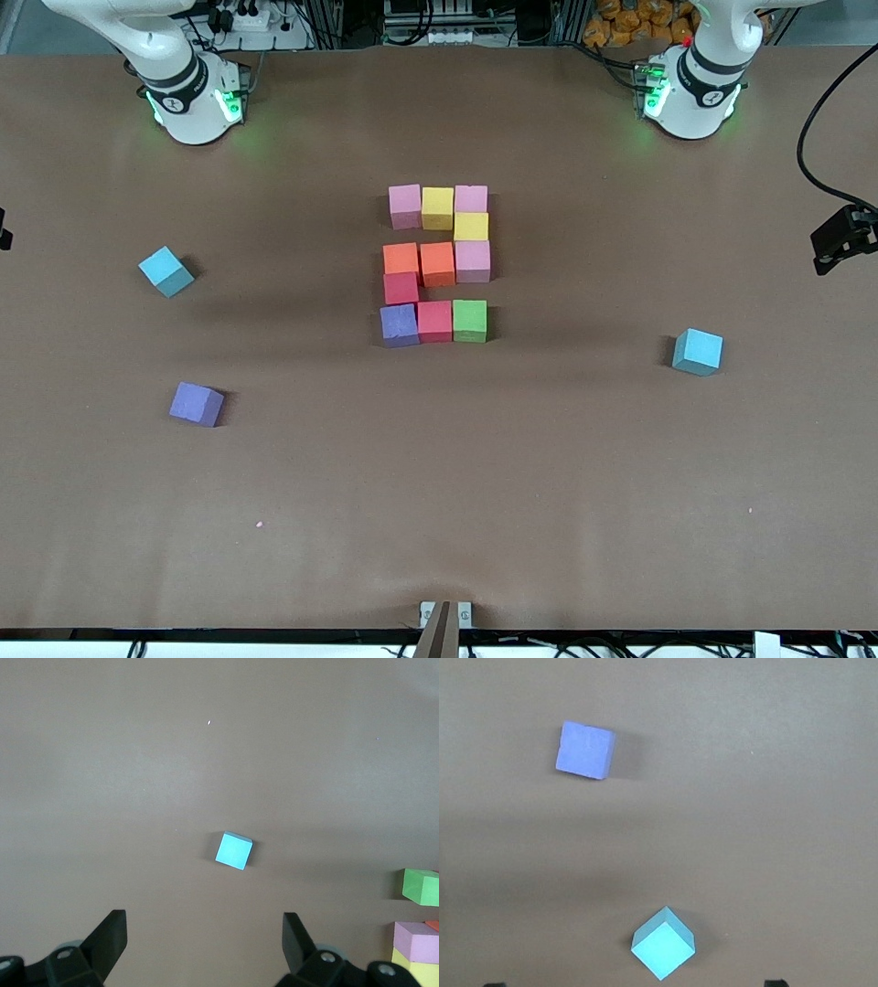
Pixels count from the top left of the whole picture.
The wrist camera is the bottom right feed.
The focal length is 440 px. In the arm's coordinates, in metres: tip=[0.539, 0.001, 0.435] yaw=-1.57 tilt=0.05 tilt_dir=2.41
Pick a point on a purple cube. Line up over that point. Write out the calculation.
Purple cube: pixel (586, 750)
Spot straight below the gripper: (666, 822)
Error right in the picture ≈ -0.093 m
Error up in the picture ≈ 0.096 m
Picture right, in the arm's axes = (cos(yaw), sin(yaw)) = (cos(-1.57), sin(-1.57)) = (0.001, -1.000)
Picture up, in the arm's axes = (-sin(yaw), cos(yaw)) = (1.000, 0.001)
Move = error right * picture right + error up * picture up = -0.093 * (0.001, -1.000) + 0.096 * (1.000, 0.001) = (0.096, 0.093) m
Target = tip + move = (0.539, 0.001) + (0.096, 0.093) = (0.635, 0.094) m
Length of the move = sqrt(0.096^2 + 0.093^2) = 0.134 m
Lined up before the move (within 0.02 m)? 0.134 >= 0.02, so no
